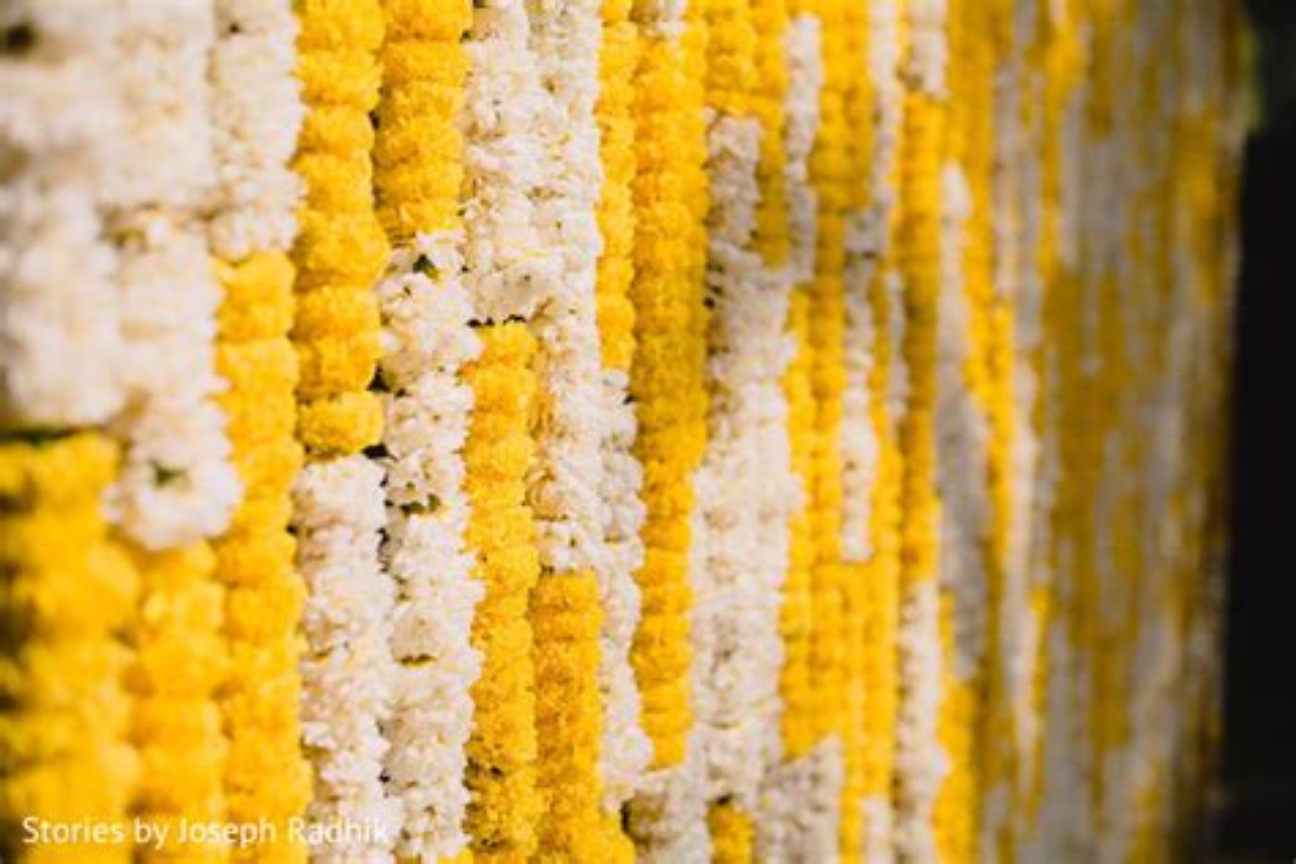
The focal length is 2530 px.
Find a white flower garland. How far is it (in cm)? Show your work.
Position in the image: (745, 482)
Endpoints: (745, 121), (745, 805)
Apparent size = 805 - 121 = 684 px
Actual size ≈ 56.8 cm
Depth = focal length × actual size / apparent size = 2530 × 56.8 / 684 = 210.1 cm
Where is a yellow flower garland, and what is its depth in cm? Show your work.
Position in the image: (668, 367)
Endpoints: (663, 766), (690, 17)
Apparent size = √((690 - 663)² + (766 - 17)²) = 749 px
Actual size ≈ 59.1 cm
Depth = focal length × actual size / apparent size = 2530 × 59.1 / 749 = 199.6 cm
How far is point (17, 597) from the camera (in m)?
1.461
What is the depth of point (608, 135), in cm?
192.7
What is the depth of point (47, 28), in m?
1.441
